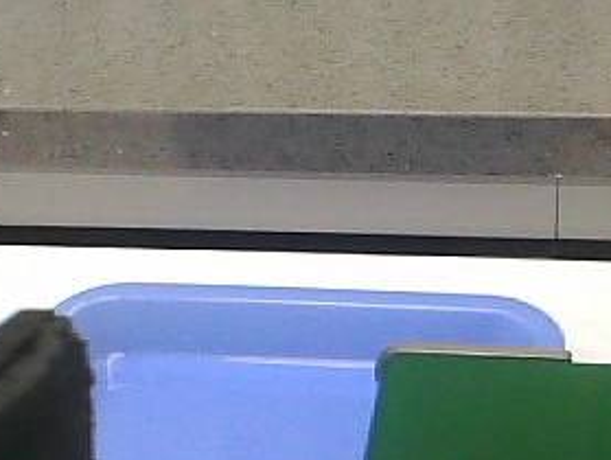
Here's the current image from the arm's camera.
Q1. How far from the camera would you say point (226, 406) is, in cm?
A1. Somewhere near 53.7 cm.

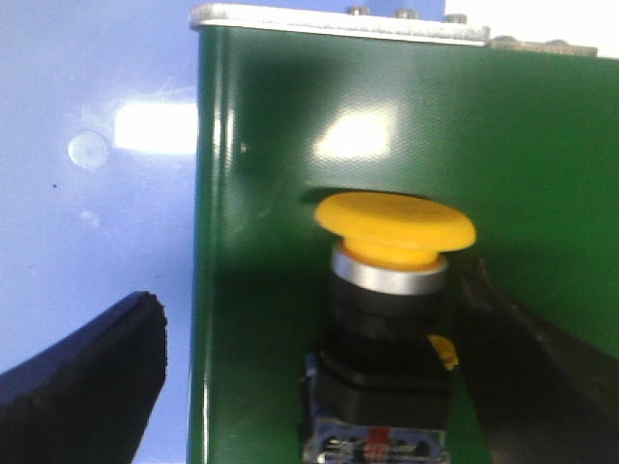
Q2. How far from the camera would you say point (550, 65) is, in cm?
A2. Somewhere near 13.4 cm.

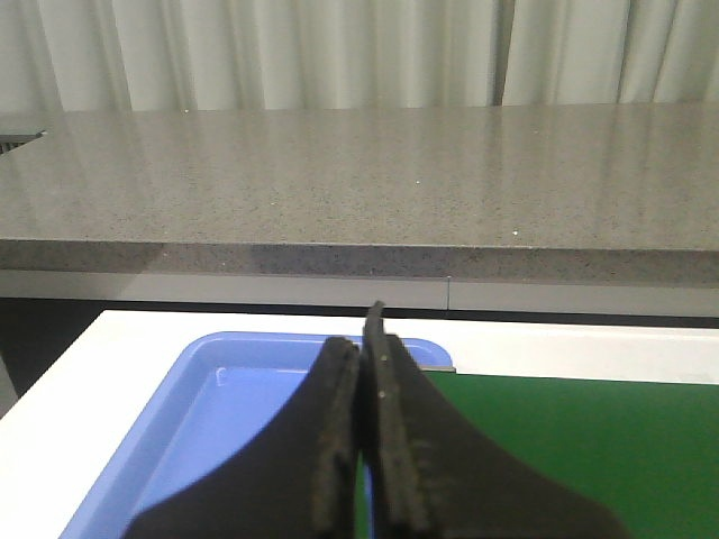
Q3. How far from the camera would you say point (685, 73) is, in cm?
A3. Somewhere near 103.3 cm.

